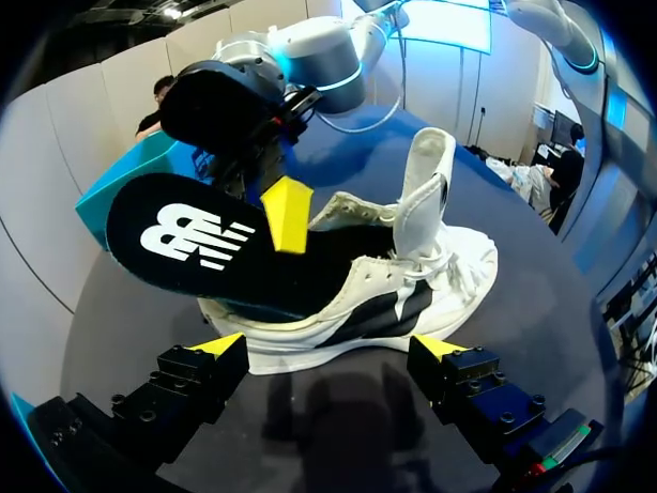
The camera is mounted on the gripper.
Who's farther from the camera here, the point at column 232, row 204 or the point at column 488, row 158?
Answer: The point at column 488, row 158 is the more distant one.
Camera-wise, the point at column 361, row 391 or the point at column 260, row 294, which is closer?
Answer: Closer: the point at column 260, row 294
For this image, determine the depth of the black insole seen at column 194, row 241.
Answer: Looks like 8.4 cm.
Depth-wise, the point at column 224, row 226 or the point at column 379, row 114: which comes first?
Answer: Going with the point at column 224, row 226.
